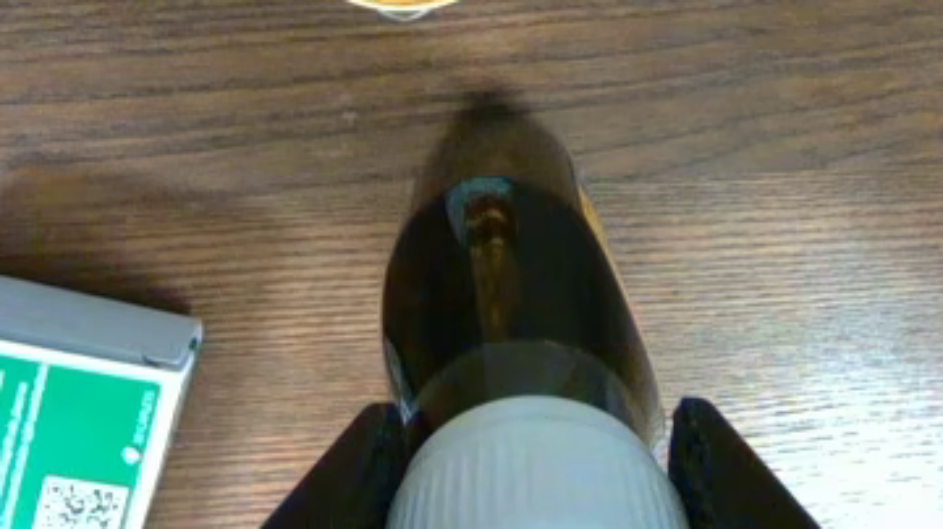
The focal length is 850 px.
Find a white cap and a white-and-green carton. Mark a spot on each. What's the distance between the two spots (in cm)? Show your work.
White cap: at (535, 514), depth ≈ 6.7 cm
White-and-green carton: at (17, 378), depth ≈ 14.0 cm
Difference across the image ≈ 8.7 cm
Depth difference = 14.0 − 6.7 = 7.3 cm
Distance = √(difference across the image² + depth difference²) = √(8.7² + 7.3²) = 11.4 cm
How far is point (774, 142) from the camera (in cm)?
18.2
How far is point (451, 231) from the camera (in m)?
0.120
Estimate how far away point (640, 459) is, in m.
0.077
